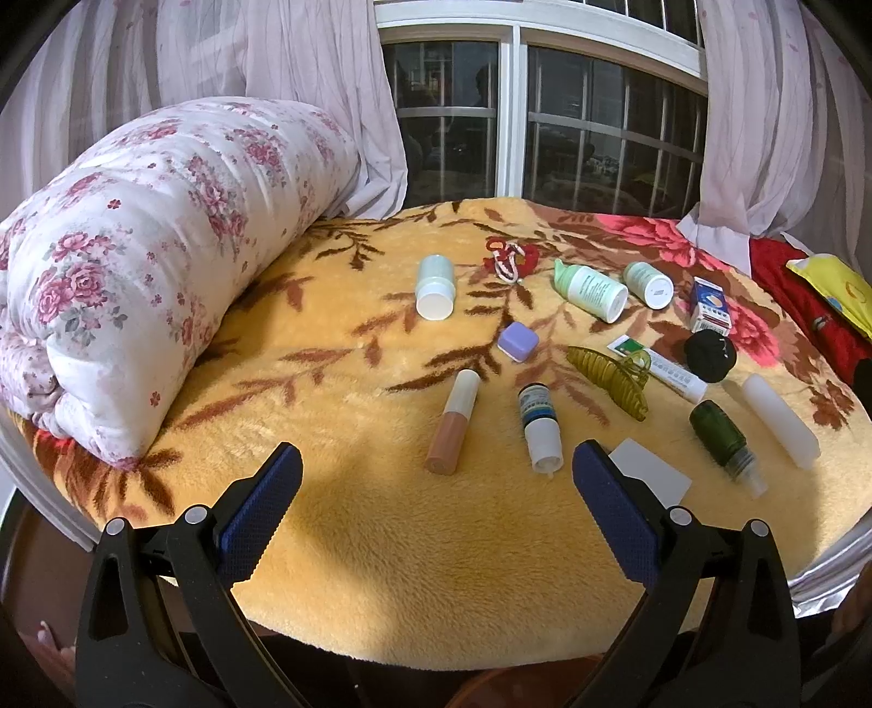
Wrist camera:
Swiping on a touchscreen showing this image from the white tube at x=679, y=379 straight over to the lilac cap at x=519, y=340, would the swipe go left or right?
left
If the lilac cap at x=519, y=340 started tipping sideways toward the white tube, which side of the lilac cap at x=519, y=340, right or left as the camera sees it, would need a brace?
right
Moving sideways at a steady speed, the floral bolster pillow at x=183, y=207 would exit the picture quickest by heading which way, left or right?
left
